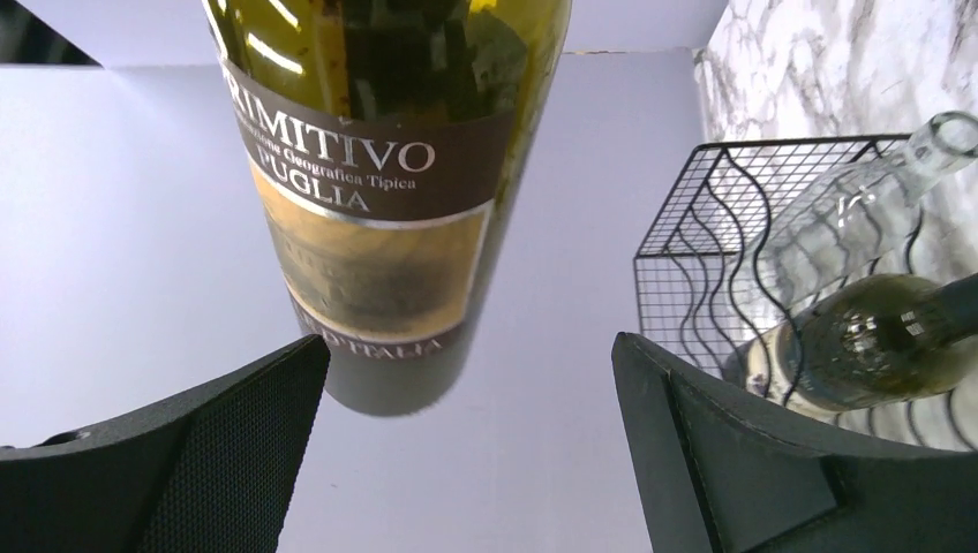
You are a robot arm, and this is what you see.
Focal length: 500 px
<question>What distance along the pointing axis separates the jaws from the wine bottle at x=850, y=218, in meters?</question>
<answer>Approximately 0.213 meters</answer>
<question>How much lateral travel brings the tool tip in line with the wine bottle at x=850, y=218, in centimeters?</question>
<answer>29.7 centimeters right</answer>
